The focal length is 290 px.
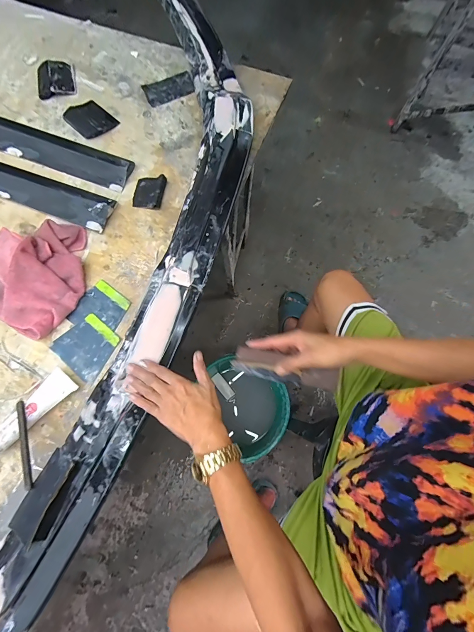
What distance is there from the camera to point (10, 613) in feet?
1.280

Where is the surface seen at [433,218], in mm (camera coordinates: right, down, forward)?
(858, -426, 1257)

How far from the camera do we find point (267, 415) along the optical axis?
947mm

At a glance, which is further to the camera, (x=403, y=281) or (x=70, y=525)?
(x=403, y=281)

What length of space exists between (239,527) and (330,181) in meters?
1.392

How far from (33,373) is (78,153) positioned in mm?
470

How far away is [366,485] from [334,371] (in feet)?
0.484

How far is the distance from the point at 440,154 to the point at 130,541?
6.628ft

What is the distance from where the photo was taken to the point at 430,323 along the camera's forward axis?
1109 millimetres

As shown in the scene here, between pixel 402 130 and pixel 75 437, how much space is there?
176.9cm

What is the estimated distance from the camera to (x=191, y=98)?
0.671 metres

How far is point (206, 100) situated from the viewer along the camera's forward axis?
0.632 meters

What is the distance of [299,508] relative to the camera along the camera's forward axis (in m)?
0.524

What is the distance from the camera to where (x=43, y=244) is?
1.815 ft

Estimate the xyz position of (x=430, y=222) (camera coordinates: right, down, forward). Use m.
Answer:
(0.842, -0.407, 1.249)

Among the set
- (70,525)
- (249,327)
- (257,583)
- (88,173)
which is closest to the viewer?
(257,583)

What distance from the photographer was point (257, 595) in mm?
286

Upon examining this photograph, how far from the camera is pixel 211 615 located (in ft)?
1.594

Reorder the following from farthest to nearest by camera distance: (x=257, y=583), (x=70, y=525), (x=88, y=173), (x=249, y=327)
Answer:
(x=249, y=327)
(x=88, y=173)
(x=70, y=525)
(x=257, y=583)

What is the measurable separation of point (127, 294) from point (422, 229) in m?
1.260

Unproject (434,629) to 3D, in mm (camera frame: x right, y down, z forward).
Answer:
(143, 227, 208)

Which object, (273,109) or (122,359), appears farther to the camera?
(273,109)

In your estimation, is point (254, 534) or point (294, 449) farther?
point (294, 449)
